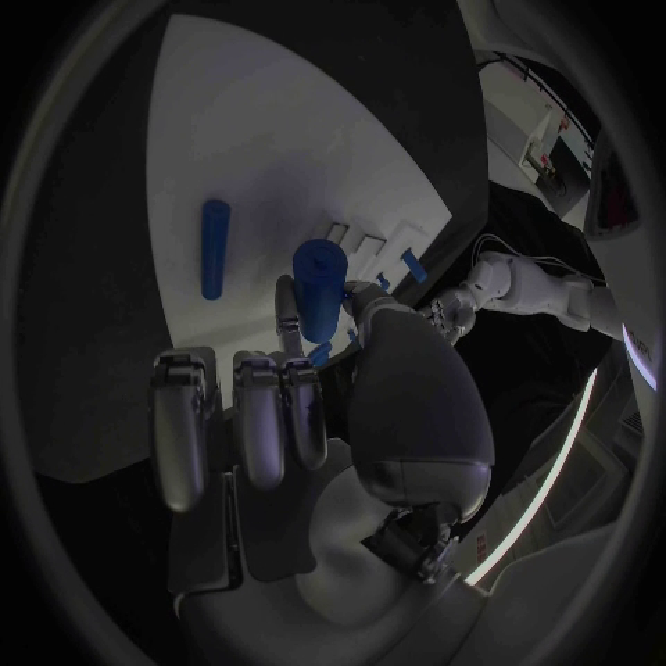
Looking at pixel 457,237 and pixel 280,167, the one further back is pixel 457,237.
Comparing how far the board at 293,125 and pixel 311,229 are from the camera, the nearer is the board at 293,125.
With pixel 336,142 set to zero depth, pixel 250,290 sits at 5.1 centimeters.
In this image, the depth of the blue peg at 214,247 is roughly 7.9 centimeters.
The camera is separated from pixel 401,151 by 11.0 centimeters.
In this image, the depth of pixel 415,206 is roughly 17.2 centimeters.
